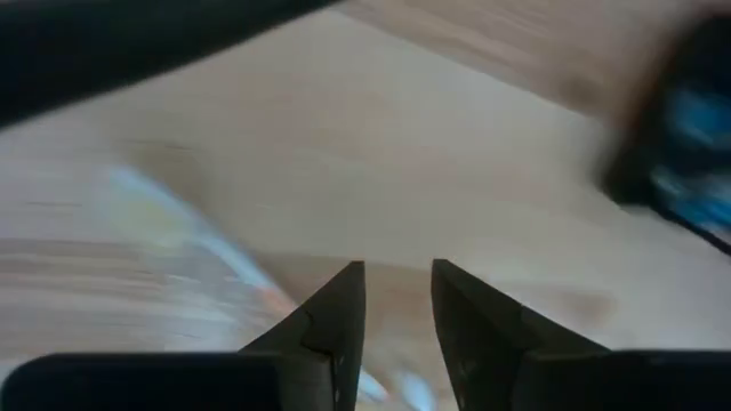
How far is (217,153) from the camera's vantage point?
0.120m

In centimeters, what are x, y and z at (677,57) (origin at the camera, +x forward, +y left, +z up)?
(14.7, -12.4, 6.1)

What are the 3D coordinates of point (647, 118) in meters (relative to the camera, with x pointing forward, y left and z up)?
(0.159, -0.121, 0.040)

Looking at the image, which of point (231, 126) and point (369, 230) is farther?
point (369, 230)

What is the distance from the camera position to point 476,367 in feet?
0.241

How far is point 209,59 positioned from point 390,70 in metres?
0.055

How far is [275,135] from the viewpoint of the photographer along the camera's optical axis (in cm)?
12.2

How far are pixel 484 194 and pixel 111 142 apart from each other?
0.138m

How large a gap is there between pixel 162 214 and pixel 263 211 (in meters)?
0.033

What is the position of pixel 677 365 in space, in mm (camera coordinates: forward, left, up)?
(35, -30, -15)

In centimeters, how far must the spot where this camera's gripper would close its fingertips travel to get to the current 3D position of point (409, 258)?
5.9

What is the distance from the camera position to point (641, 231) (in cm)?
20.4

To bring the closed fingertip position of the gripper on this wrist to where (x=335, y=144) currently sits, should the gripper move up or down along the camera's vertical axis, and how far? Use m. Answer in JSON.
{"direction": "up", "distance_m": 0.042}

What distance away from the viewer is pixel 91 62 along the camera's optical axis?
0.099 meters

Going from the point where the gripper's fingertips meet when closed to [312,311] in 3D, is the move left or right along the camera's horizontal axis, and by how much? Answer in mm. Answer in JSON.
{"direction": "left", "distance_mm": 21}

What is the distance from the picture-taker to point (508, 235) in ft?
0.583

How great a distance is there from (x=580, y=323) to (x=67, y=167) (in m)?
0.277

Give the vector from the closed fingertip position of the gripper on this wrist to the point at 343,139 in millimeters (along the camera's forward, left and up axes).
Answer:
(20, 19, 43)

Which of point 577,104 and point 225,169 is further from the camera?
point 577,104

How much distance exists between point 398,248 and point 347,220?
0.095ft

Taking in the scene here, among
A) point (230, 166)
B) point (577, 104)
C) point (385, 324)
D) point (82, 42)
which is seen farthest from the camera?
point (385, 324)

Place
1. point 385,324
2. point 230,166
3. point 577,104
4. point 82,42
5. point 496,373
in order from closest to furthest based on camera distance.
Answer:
point 496,373 < point 82,42 < point 230,166 < point 577,104 < point 385,324

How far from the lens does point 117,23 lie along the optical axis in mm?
96

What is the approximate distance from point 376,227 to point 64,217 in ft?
0.353

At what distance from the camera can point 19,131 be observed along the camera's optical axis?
10.3cm

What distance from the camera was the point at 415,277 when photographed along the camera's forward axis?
6.91 inches

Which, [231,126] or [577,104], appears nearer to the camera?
[231,126]
